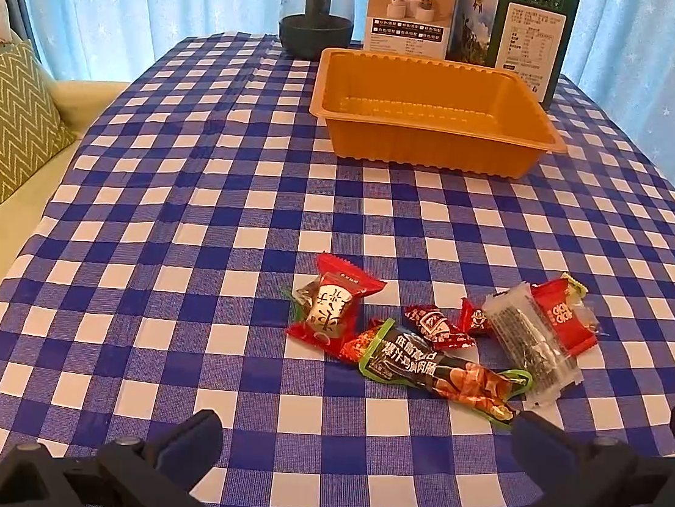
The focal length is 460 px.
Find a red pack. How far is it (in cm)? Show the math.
Pixel: (327, 304)
Endpoints: (306, 342), (353, 265)
Apparent size = sqrt((353 - 306)**2 + (342 - 265)**2) = 90 px
Physical size ~ 6.4 cm
Depth = focal length * physical size / apparent size = 460 * 6.4 / 90 = 32.7 cm
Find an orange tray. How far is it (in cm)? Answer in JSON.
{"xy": [473, 111], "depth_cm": 59.2}
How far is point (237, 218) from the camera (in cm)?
40.5
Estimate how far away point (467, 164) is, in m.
0.474
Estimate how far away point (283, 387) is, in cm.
29.9
